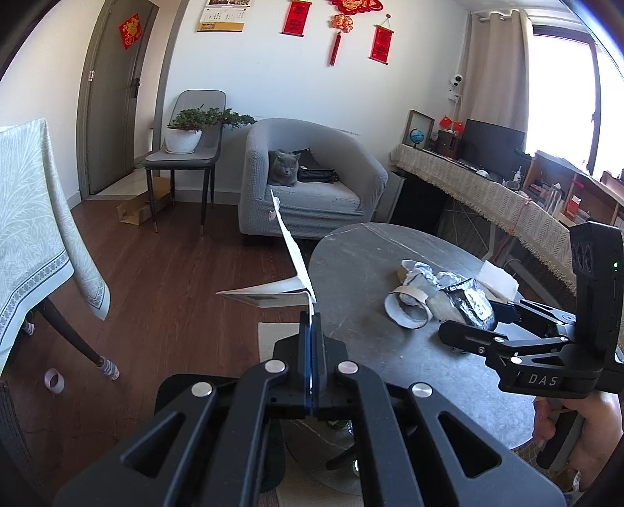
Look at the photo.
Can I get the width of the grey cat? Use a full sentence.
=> The span of the grey cat from edge to edge is 12.9 cm.
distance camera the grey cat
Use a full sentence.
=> From the lens, the grey cat is about 99.1 cm away.
